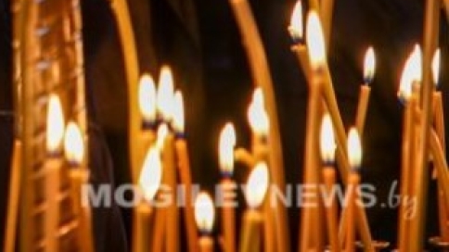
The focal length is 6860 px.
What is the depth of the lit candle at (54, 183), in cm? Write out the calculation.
Opposite edges: (56, 95), (49, 251)
True size ≈ 10.8 cm
Size in the image = √((56 − 49)² + (251 − 95)²) = 156 px
Distance = focal length × true size / size in the image = 6860 × 10.8 / 156 = 474.9 cm
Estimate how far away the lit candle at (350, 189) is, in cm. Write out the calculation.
Opposite edges: (356, 128), (347, 251)
True size ≈ 8.7 cm
Size in the image = √((356 − 347)² + (251 − 128)²) = 123 px
Distance = focal length × true size / size in the image = 6860 × 8.7 / 123 = 485.2 cm
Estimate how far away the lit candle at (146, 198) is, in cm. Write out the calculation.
Opposite edges: (154, 144), (137, 251)
True size ≈ 7.5 cm
Size in the image = √((154 − 137)² + (251 − 144)²) = 108 px
Distance = focal length × true size / size in the image = 6860 × 7.5 / 108 = 476.4 cm
